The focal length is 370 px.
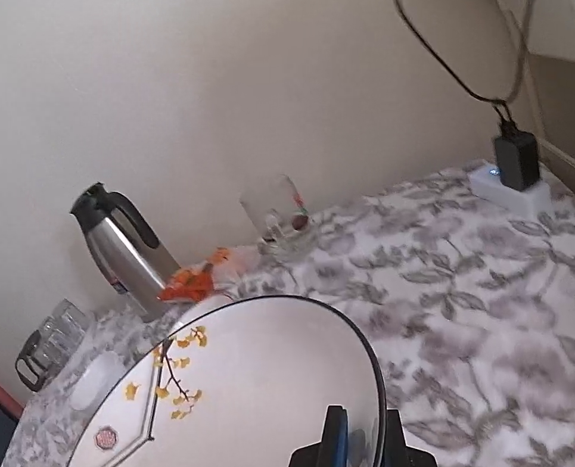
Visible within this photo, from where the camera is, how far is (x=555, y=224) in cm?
34.2

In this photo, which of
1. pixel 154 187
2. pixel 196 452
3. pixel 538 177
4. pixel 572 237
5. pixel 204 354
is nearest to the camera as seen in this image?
pixel 196 452

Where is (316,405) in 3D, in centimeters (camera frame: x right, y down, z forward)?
(1.0, 6.9, 13.6)

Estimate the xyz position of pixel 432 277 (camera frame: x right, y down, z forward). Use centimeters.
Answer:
(15.5, 4.5, 37.2)

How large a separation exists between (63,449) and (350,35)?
846 millimetres

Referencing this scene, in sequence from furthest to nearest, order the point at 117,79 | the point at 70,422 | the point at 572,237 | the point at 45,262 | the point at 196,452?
the point at 45,262 → the point at 117,79 → the point at 70,422 → the point at 572,237 → the point at 196,452

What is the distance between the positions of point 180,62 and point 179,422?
0.606m

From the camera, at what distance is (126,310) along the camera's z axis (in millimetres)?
805

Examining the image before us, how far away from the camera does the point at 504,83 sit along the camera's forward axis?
507 millimetres

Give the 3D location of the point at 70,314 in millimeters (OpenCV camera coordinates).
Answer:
(-567, 167, 813)

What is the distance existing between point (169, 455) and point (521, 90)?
67.5cm

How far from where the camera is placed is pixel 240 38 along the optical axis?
1.852 feet

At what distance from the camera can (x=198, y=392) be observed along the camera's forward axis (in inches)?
7.26

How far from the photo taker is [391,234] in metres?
0.482

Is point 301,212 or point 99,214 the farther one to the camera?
point 99,214

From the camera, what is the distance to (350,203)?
627 millimetres

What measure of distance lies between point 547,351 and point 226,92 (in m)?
0.604

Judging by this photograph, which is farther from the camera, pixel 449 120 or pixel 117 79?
pixel 117 79

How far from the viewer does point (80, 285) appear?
89.0cm

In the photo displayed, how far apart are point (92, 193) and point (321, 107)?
41.9 centimetres

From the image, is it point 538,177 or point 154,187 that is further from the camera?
point 154,187

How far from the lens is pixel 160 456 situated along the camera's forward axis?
16.3 cm

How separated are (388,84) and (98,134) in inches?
22.22
